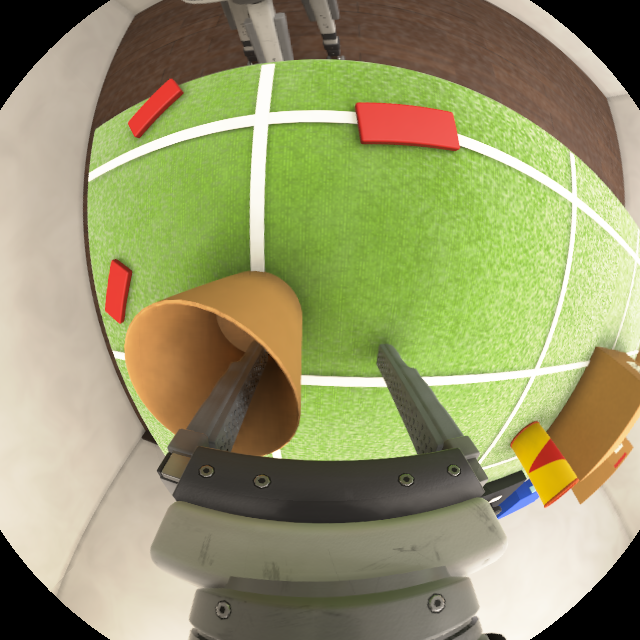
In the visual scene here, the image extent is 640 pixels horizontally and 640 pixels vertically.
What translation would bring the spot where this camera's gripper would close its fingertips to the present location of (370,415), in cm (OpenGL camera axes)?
(4.6, -6.8, -3.8)

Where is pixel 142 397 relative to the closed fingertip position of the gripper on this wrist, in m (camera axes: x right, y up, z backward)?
(-0.093, -0.016, 0.078)

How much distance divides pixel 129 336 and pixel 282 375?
0.311 ft

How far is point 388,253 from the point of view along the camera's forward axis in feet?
0.485

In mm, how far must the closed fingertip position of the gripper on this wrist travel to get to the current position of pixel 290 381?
90

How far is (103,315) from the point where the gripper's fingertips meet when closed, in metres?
0.243

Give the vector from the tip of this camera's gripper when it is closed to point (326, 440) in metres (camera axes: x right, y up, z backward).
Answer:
(0.005, -0.104, -0.055)

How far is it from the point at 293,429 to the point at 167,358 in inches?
3.30

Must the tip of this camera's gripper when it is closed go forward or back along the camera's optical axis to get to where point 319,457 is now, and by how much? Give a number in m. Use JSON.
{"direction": "forward", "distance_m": 0.068}

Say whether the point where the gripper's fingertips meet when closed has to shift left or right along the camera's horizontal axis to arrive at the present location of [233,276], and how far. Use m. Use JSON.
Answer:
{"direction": "left", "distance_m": 0.052}

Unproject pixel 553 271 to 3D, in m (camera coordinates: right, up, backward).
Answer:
(0.230, 0.048, -0.140)

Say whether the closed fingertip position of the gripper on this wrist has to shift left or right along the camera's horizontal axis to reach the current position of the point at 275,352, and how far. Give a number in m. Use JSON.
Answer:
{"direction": "left", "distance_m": 0.017}

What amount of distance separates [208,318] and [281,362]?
10.7 centimetres

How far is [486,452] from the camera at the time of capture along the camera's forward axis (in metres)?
0.238

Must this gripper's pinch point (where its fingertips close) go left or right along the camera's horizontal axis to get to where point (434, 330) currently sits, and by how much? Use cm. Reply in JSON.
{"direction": "right", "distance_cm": 8.9}

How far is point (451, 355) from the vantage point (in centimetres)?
17.7

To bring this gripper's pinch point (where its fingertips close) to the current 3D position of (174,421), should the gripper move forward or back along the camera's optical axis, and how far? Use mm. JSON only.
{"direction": "back", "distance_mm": 66}

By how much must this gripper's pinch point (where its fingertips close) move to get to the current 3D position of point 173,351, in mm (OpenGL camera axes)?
(-89, 5, 49)

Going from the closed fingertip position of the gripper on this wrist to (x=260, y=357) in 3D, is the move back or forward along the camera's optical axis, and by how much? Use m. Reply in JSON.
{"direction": "back", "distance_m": 0.024}

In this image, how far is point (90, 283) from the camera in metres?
0.906
